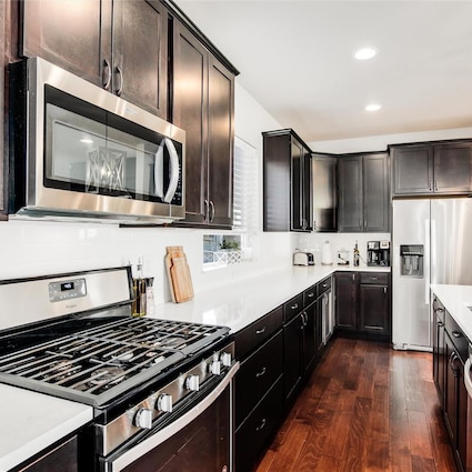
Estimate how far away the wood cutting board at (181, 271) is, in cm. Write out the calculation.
Edges: (173, 246), (184, 302)
Physical size ≈ 35.7 cm
Size in pixels = √((184 − 173)² + (302 − 246)²) = 57 px
Focal length ≈ 380 px
Depth = focal length × physical size ÷ size in pixels = 380 × 35.7 ÷ 57 = 238.0 cm
